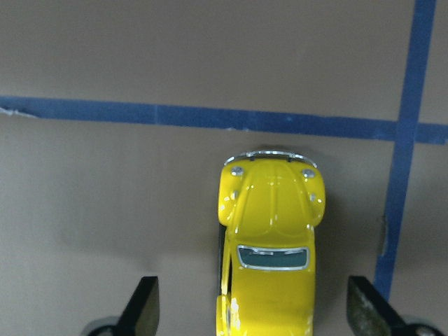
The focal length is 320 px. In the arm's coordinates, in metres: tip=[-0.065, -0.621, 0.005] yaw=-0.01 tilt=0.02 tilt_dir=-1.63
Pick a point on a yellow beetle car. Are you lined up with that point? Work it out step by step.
Yellow beetle car: pixel (269, 245)
Where the gripper would land: (251, 285)
Gap right in the image ≈ 0.006 m
Gap up in the image ≈ 0.028 m
Image right, in the arm's axes = (cos(yaw), sin(yaw)) = (cos(-0.01), sin(-0.01)) = (1.000, -0.010)
Image up, in the arm's axes = (-sin(yaw), cos(yaw)) = (0.010, 1.000)
Move = gap right × image right + gap up × image up = 0.006 × (1.000, -0.010) + 0.028 × (0.010, 1.000) = (0.006, 0.028) m
New position = tip + move = (-0.065, -0.621) + (0.006, 0.028) = (-0.059, -0.593) m
Distance to move = √(0.006² + 0.028²) = 0.029 m
Lined up (within 0.02 m)? 0.029 ≥ 0.02, so no
